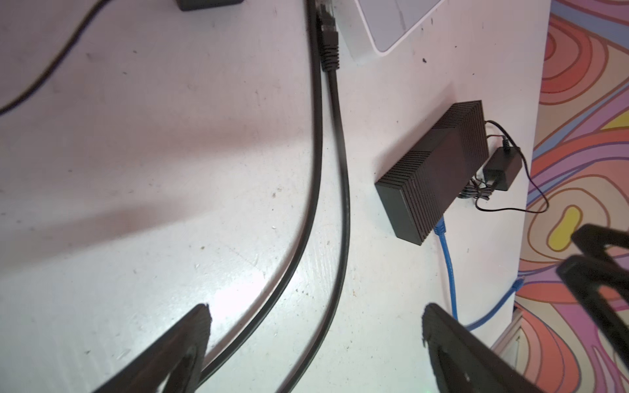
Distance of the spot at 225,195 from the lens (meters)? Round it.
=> 0.14 m
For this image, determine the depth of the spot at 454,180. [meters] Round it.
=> 0.22 m
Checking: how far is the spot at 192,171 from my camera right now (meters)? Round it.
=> 0.13 m
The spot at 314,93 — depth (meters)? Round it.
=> 0.16 m
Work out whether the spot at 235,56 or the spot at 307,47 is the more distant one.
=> The spot at 307,47
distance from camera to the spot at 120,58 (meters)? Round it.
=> 0.10 m
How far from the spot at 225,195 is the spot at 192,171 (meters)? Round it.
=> 0.02 m
